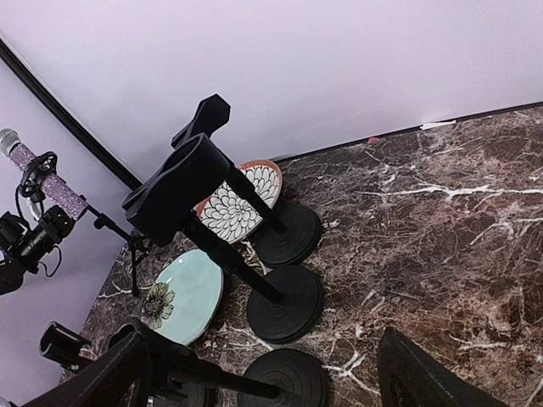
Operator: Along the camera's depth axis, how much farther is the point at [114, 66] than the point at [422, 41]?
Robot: Something like 20.0 cm.
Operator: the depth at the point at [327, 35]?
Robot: I'd estimate 38.3 cm.
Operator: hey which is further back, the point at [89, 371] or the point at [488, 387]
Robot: That's the point at [488, 387].
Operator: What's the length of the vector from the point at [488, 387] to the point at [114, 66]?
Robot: I get 80.0 cm.
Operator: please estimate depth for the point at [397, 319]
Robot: Estimated at 27.0 cm.
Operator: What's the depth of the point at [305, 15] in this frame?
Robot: 36.9 cm, roughly.
